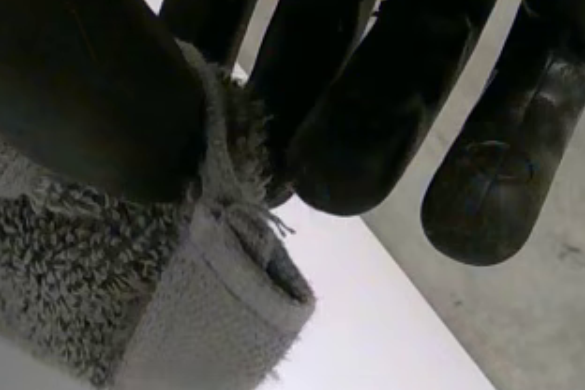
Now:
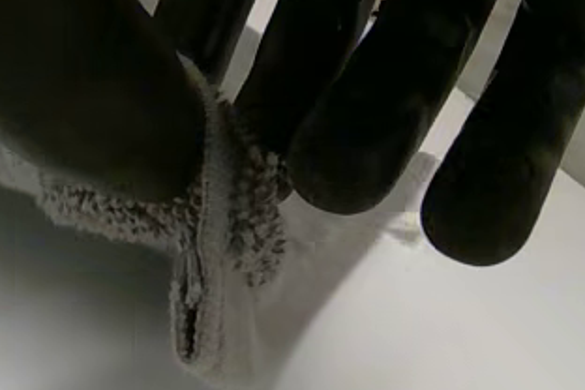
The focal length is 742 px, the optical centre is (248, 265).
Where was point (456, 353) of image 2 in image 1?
out of view
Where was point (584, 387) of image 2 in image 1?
out of view
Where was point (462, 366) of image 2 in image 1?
out of view
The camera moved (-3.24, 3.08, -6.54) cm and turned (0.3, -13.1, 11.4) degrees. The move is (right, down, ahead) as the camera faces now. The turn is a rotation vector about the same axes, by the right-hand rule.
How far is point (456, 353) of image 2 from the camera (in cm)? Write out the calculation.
In image 1: out of view, so can't triangulate
Depth by eye: about 31.9 cm
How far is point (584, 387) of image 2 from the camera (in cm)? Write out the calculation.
In image 1: out of view, so can't triangulate
Depth by eye: about 34.5 cm
